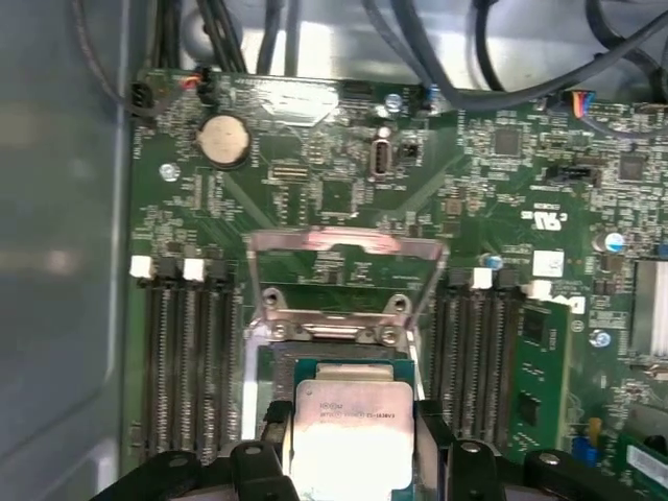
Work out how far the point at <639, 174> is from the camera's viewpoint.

18.4 cm.

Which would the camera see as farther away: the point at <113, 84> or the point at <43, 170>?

The point at <113, 84>.

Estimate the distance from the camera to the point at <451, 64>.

19.4 cm.

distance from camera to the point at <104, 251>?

16.4 cm.

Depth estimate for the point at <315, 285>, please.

18.1 cm.

